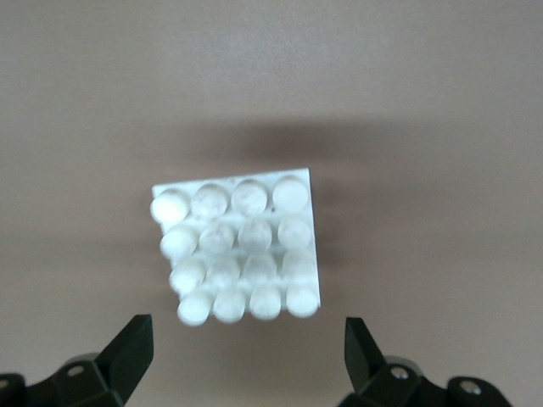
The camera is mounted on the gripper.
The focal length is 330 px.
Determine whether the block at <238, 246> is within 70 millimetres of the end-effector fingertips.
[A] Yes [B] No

[B] No

